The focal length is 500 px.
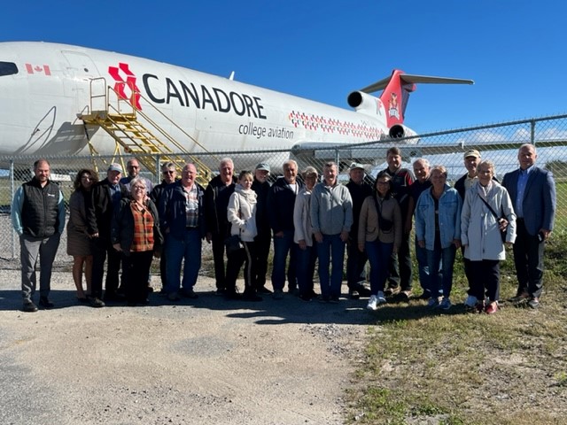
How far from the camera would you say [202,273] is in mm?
8359

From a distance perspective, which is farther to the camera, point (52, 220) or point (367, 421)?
point (52, 220)

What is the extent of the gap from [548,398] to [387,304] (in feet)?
8.98

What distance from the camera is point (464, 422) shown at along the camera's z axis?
123 inches

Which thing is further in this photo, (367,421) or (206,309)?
(206,309)

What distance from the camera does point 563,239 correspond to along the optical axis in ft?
26.4

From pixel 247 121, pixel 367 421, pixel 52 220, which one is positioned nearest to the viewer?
pixel 367 421

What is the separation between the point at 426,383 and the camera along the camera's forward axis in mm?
3770

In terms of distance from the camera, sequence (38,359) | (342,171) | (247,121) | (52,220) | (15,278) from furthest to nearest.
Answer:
(342,171)
(247,121)
(15,278)
(52,220)
(38,359)

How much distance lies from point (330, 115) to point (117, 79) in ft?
40.9

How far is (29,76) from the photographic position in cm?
1171

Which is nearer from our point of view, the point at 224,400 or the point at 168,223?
the point at 224,400

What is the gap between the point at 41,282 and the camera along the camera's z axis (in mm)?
6156

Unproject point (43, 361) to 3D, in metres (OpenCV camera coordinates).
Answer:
(-2.07, 1.29, 4.34)

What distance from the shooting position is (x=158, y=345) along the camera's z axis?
4762 millimetres

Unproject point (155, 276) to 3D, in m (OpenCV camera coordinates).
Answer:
(-2.05, 1.03, 8.07)

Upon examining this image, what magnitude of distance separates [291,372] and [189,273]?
118 inches

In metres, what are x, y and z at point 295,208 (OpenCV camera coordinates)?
(0.15, -0.05, 6.35)

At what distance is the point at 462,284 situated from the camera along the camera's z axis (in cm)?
695

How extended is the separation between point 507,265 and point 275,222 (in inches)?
144

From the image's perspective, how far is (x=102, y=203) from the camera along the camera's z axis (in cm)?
623

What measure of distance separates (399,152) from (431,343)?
9.21 ft

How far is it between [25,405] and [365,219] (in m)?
4.09
